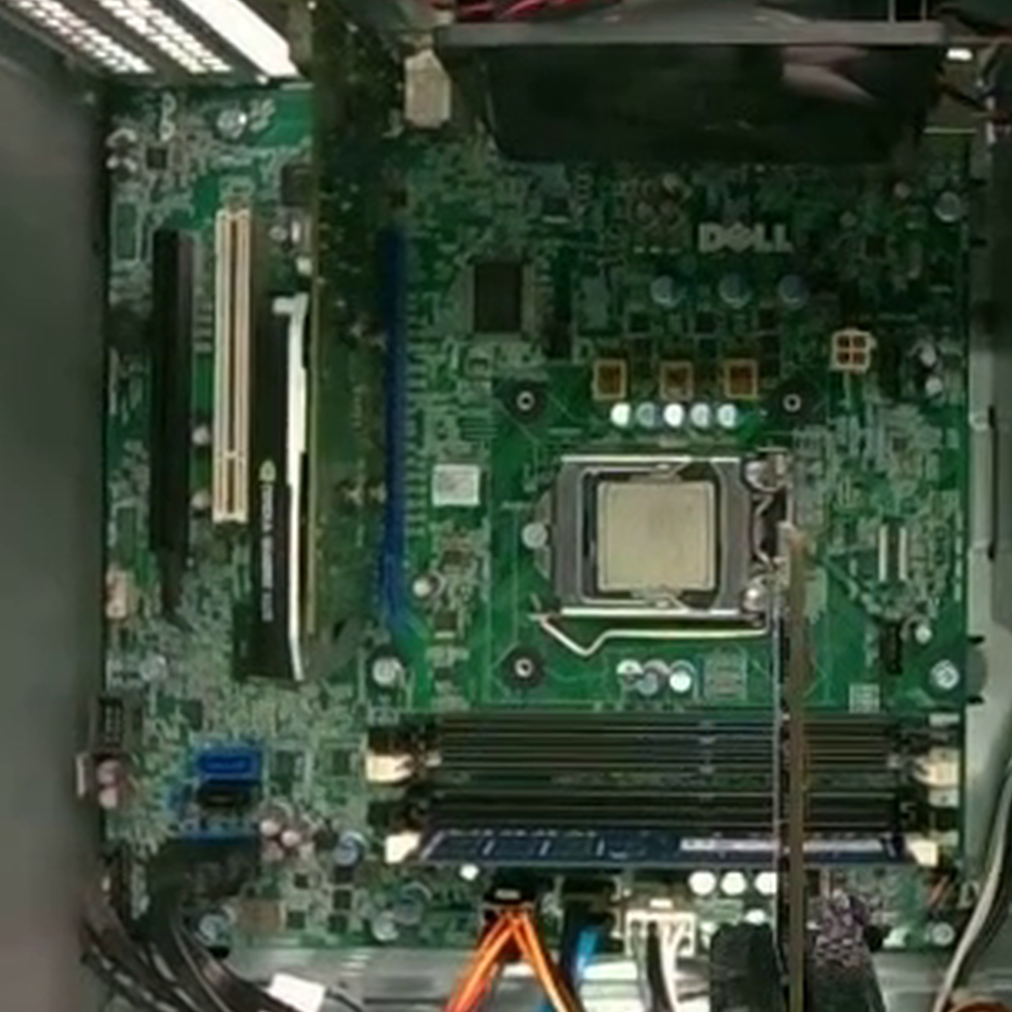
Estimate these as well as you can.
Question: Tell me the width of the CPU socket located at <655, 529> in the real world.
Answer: Approximately 5.6 cm

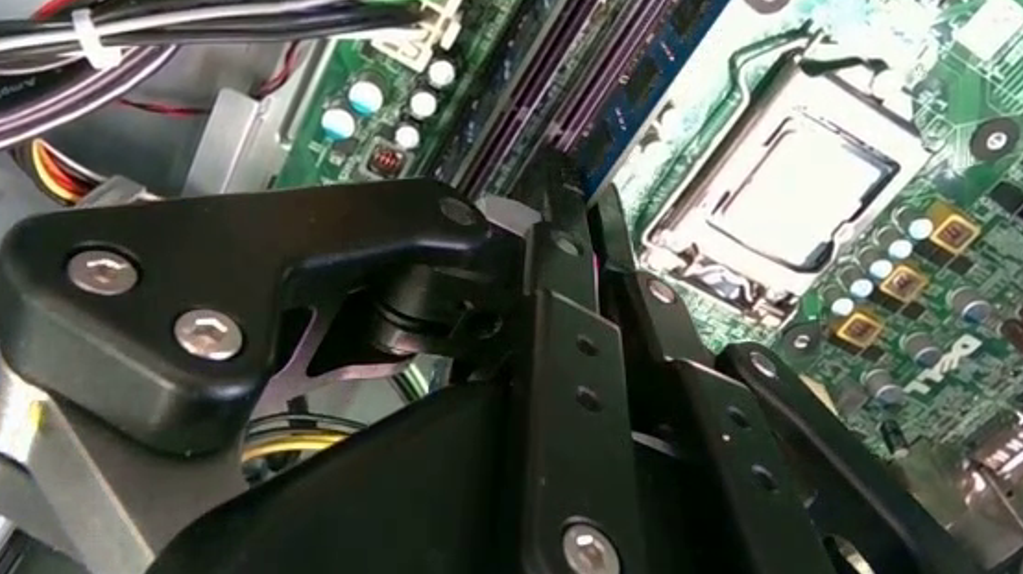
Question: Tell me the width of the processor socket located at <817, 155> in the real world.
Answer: Approximately 6.5 cm

